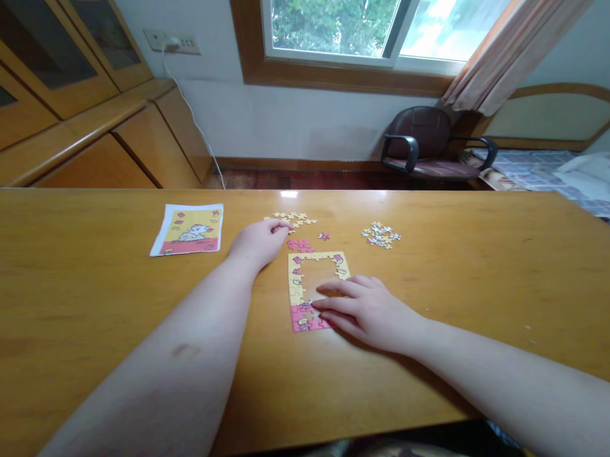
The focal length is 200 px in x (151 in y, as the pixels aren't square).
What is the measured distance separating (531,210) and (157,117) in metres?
1.488

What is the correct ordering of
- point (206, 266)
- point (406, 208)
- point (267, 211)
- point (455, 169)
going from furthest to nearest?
point (455, 169) > point (406, 208) > point (267, 211) > point (206, 266)

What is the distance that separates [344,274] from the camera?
1.092 feet

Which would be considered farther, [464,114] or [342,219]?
[464,114]

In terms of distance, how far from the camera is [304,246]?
36.6 centimetres

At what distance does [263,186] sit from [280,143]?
456 millimetres

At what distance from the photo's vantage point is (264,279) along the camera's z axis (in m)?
0.320

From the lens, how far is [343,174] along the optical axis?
1805 mm

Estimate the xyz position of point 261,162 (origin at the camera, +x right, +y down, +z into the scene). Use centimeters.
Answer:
(-38.7, -79.1, 179.8)

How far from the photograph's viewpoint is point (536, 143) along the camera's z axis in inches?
59.62

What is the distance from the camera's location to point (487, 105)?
125.7cm

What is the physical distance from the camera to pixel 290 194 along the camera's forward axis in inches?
18.82

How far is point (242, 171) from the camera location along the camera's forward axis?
1.791m

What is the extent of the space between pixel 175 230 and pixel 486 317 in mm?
556

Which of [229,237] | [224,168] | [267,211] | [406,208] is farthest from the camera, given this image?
[224,168]

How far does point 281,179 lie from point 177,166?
77.6 cm

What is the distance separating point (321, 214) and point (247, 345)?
320mm

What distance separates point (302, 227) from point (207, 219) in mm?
191

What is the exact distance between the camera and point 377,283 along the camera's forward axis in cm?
27.4

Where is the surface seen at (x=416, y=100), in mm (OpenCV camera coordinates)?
(770, -1175, 1343)

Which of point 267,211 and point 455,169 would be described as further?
point 455,169

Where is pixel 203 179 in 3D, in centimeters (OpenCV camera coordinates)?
(-75.7, -48.6, 150.7)

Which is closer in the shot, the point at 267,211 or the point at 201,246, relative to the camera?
the point at 201,246
